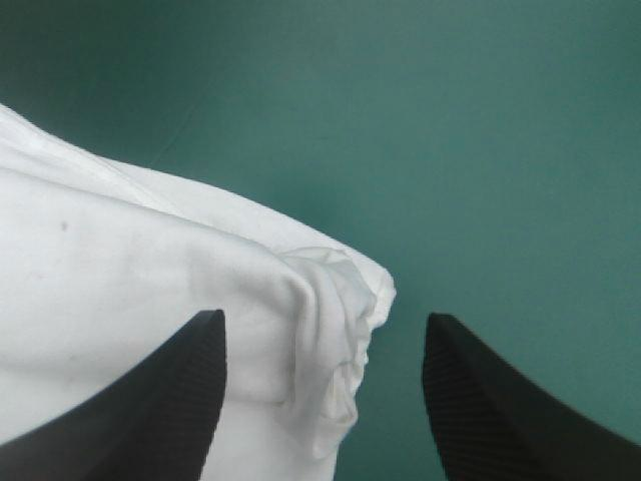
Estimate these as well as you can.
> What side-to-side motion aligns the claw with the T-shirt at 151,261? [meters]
left: 0.057 meters
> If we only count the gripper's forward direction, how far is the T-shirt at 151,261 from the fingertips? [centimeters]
4.6 centimeters
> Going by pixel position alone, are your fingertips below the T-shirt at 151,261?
yes
